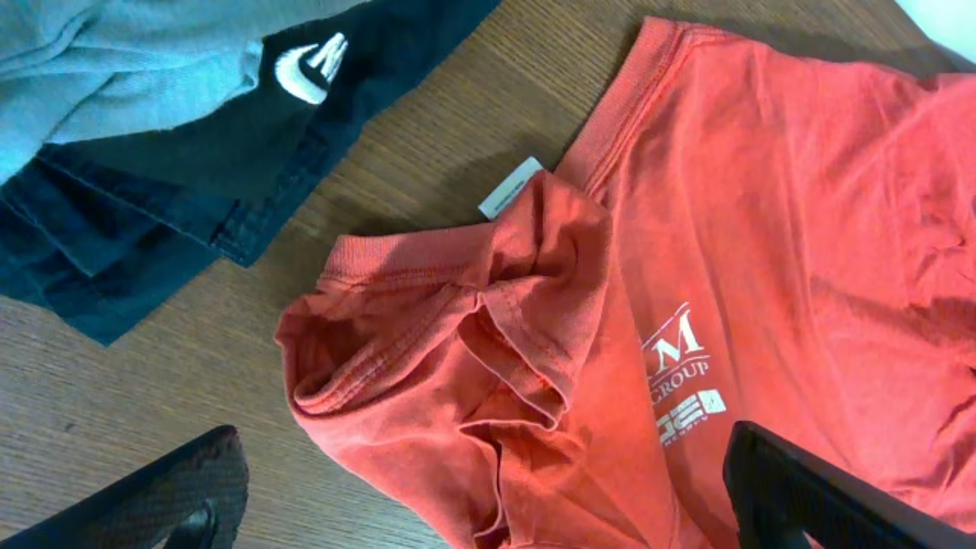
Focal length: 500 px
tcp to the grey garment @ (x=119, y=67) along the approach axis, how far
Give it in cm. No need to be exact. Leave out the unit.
5
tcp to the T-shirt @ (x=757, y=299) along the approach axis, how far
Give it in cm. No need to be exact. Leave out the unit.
16
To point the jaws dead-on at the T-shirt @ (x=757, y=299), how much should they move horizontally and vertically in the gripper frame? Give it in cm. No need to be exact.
right by 14; down by 6
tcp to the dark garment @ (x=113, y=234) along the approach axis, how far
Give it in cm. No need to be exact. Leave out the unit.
7
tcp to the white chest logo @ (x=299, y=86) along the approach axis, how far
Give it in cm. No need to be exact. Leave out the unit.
9
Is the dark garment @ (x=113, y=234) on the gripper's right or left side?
left
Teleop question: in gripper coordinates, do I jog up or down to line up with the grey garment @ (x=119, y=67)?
up
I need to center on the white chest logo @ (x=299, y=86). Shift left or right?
left
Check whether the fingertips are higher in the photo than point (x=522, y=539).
yes
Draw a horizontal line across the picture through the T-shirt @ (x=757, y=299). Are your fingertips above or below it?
below
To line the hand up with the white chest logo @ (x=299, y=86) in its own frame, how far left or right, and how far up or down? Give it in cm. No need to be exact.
left by 6; up by 6
